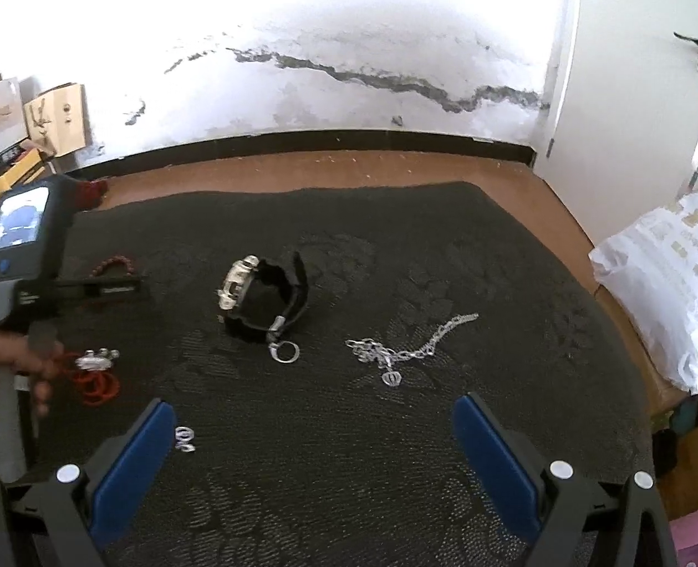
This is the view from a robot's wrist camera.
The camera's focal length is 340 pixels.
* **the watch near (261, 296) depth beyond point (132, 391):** 7.3 cm
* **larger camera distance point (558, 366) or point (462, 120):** point (462, 120)
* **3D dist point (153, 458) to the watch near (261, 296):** 21.2 cm
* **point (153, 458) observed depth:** 7.9 cm
